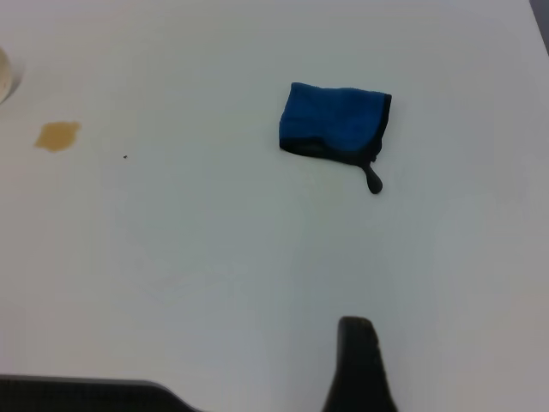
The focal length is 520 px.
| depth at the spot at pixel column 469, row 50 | 26.9 in. |
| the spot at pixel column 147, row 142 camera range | 23.7 in. |
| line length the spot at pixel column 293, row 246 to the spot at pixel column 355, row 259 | 2.5 in. |
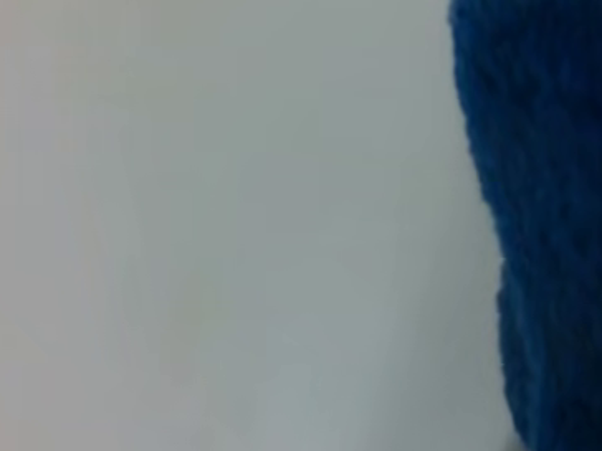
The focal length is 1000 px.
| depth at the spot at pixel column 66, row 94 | 6.3 in. |
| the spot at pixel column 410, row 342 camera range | 5.8 in. |
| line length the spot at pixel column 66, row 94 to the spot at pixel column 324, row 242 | 1.9 in. |
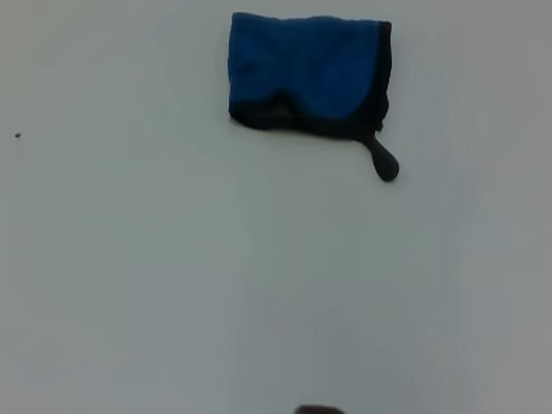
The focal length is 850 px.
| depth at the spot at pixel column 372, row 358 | 20.1 in. |
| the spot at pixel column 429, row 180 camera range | 23.0 in. |
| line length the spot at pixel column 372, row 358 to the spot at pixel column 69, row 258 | 7.8 in. |
